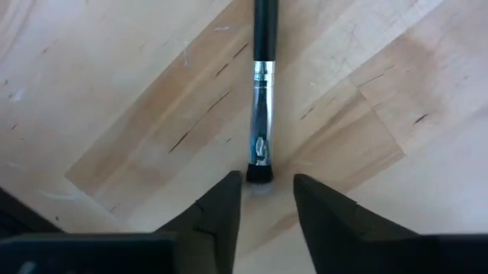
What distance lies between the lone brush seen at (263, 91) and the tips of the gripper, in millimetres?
My estimate: 42 mm.
